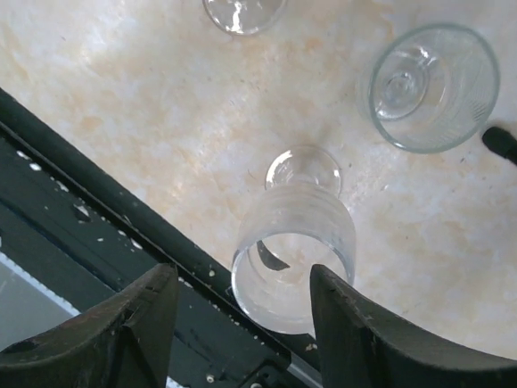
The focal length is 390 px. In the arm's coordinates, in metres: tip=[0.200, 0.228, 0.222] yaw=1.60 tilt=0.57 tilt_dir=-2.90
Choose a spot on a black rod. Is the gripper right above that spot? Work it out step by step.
Black rod: pixel (499, 140)
Spot straight below the gripper: (277, 167)
Offset right in the picture ~ 0.173 m
Offset up in the picture ~ 0.032 m
Picture right, in the arm's axes = (cos(yaw), sin(yaw)) = (cos(1.60), sin(1.60)) = (-0.029, 1.000)
Picture up, in the arm's axes = (-sin(yaw), cos(yaw)) = (-1.000, -0.029)
Move = offset right * picture right + offset up * picture up = 0.173 * (-0.029, 1.000) + 0.032 * (-1.000, -0.029) = (-0.037, 0.172) m
Target = tip + move = (0.200, 0.228) + (-0.037, 0.172) = (0.163, 0.400) m
Distance to move = sqrt((-0.037)**2 + 0.172**2) = 0.176 m
Lined up (within 0.02 m)? 0.176 >= 0.02, so no
